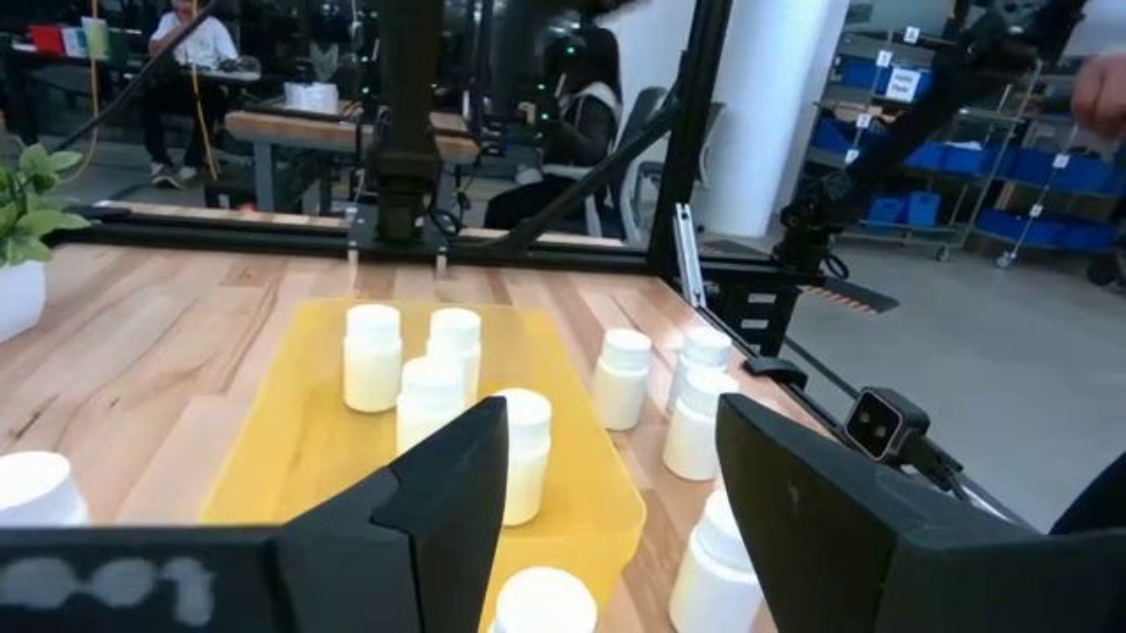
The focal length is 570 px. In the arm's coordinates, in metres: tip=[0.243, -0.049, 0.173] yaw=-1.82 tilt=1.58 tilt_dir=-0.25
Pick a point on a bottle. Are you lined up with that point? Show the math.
Bottle: at (623, 363)
Where the gripper would land if lowered vertically: below the image
Gap right in the image ≈ 0.045 m
Gap up in the image ≈ 0.288 m
Image right, in the arm's axes = (cos(yaw), sin(yaw)) = (cos(-1.82), sin(-1.82)) = (-0.247, -0.969)
Image up, in the arm's axes = (-sin(yaw), cos(yaw)) = (0.969, -0.247)
Move = gap right × image right + gap up × image up = 0.045 × (-0.247, -0.969) + 0.288 × (0.969, -0.247) = (0.268, -0.115) m
Target = tip + move = (0.243, -0.049) + (0.268, -0.115) = (0.511, -0.164) m
Distance to move = √(0.268² + (-0.115)²) = 0.292 m
Lined up (within 0.02 m)? 0.292 ≥ 0.02, so no
